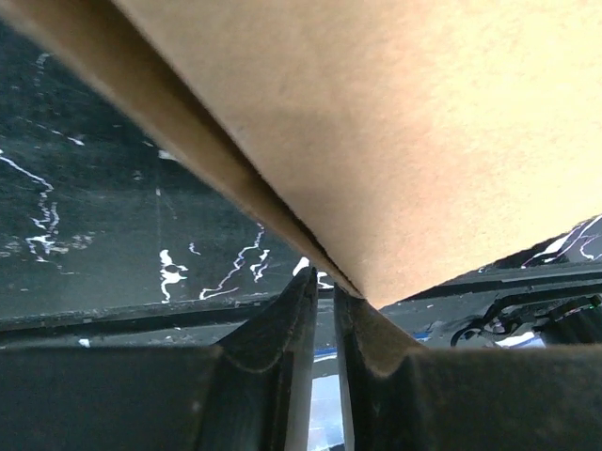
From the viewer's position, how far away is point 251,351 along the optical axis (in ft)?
0.25

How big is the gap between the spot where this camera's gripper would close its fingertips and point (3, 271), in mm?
123

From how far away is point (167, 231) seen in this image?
0.17 m

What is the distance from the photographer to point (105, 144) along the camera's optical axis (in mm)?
128

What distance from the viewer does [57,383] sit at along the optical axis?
33 mm

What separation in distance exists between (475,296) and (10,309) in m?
0.29

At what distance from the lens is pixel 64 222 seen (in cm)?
15.0

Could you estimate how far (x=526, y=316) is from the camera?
343 millimetres

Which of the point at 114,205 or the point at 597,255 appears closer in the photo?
the point at 114,205

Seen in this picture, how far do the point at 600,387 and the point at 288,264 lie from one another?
178 mm

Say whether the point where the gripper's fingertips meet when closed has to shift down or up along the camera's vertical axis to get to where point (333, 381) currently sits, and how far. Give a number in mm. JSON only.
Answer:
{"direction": "down", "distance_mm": 124}

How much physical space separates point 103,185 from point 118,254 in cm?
3.9

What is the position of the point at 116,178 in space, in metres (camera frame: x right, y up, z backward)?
(-0.061, 0.016, -0.139)

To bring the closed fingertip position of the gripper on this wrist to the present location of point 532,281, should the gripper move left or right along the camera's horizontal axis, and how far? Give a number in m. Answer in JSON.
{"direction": "right", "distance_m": 0.177}

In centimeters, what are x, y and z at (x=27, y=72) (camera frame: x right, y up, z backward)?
(-6.9, 3.9, -10.7)

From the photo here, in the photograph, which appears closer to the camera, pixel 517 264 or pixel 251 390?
pixel 251 390

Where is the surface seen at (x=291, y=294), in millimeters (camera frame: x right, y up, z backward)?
(-3, -19, -113)

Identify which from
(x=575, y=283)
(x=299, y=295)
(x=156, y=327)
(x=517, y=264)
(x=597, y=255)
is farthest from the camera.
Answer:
(x=575, y=283)

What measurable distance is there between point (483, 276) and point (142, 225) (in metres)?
0.24

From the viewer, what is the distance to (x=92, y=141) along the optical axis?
0.13m

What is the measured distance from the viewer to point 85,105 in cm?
11.7

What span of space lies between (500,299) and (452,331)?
0.05 metres

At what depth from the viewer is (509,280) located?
0.992 ft

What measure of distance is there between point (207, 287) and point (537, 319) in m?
0.31

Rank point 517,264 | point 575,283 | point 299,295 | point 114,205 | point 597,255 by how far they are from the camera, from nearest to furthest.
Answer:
point 299,295 → point 114,205 → point 517,264 → point 597,255 → point 575,283

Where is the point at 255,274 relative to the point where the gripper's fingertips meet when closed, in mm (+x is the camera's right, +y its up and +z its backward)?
(-31, -6, -56)

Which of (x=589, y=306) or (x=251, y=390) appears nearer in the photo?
(x=251, y=390)
